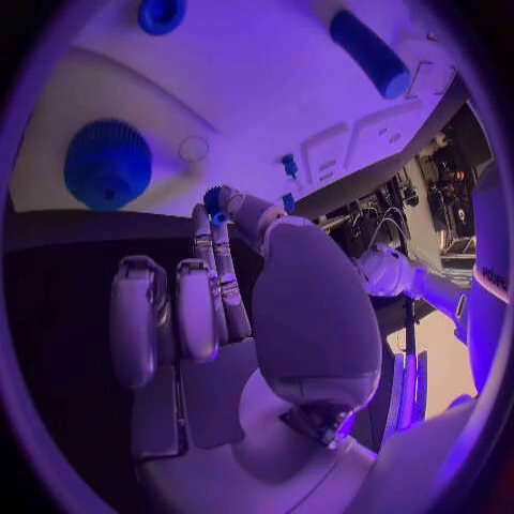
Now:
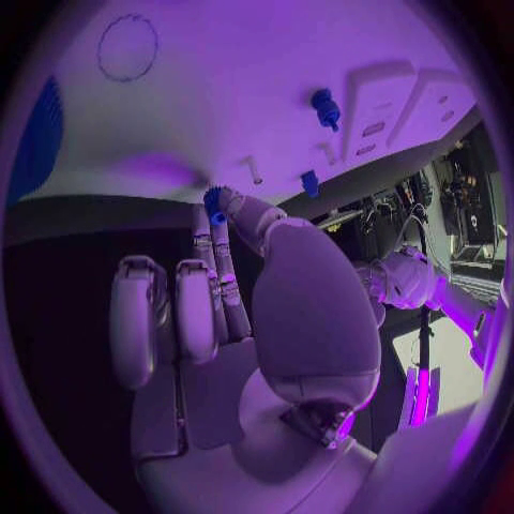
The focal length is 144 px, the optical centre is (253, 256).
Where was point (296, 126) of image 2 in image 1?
[273, 173]
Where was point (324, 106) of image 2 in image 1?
[288, 165]
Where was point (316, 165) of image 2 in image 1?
[291, 190]
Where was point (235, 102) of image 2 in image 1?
[239, 168]
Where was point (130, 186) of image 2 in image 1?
[171, 209]
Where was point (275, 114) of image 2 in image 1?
[261, 170]
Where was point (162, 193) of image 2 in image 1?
[189, 213]
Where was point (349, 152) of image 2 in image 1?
[314, 179]
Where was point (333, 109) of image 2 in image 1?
[293, 166]
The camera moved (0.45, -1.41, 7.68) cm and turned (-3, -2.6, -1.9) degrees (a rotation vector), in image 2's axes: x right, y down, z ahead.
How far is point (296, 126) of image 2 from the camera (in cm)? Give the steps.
Same point in image 1: (273, 173)
Lens distortion: too large to triangulate
Estimated depth ≈ 9.1 cm
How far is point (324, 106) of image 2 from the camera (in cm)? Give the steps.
Same point in image 1: (288, 165)
Lens distortion: too large to triangulate
Estimated depth ≈ 6.5 cm
